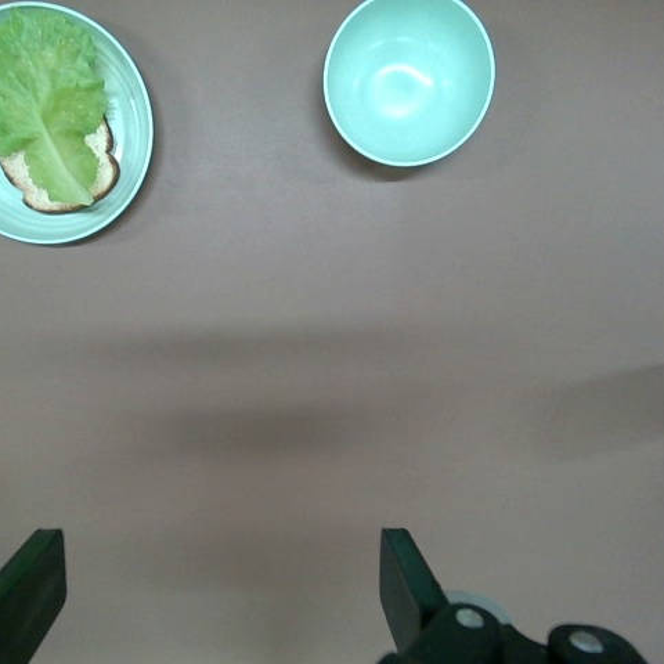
### The green bowl at (411,65) relative to the end effector axis, up/down, as seen from the wrist camera in centimetres? Use a full sentence.
According to the wrist camera, the green bowl at (411,65) sits relative to the claw's center line at 27 cm up.

### The green bowl at (411,65), relative to the gripper: left side or right side? Use a full sentence.
For alignment with the green bowl at (411,65), the direction of travel is right.

### What's the approach-axis offset to the green bowl at (411,65) from the fingertips in centimetres? Use a full sentence.
The green bowl at (411,65) lies ahead of the gripper tips, along the gripper axis, by 32 cm.

